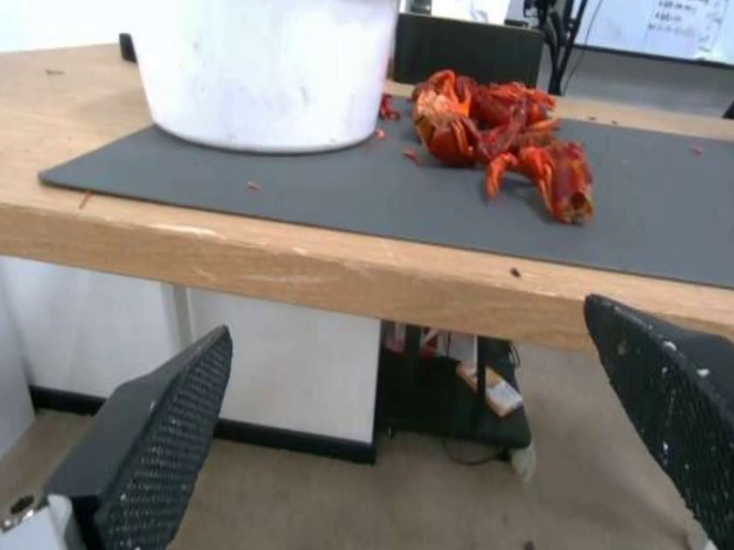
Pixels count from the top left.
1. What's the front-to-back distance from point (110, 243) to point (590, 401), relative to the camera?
121.0 centimetres
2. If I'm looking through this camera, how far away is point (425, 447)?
119.1 centimetres
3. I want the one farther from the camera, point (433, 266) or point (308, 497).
point (308, 497)
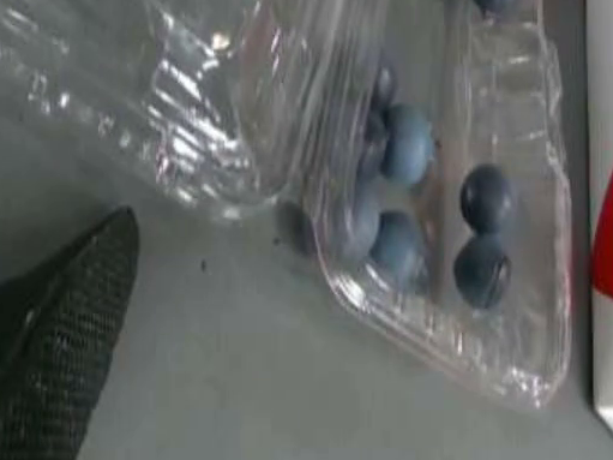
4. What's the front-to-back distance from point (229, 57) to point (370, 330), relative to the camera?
2.4 centimetres
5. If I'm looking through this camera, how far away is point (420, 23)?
21.7 centimetres
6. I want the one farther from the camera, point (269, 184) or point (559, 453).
point (559, 453)
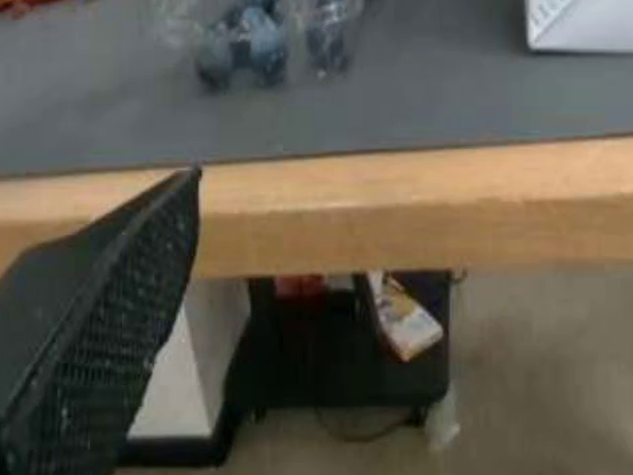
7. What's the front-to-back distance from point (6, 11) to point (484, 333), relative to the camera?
86.2 centimetres
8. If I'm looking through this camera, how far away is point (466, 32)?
35.7 centimetres
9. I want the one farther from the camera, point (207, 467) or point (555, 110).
point (207, 467)
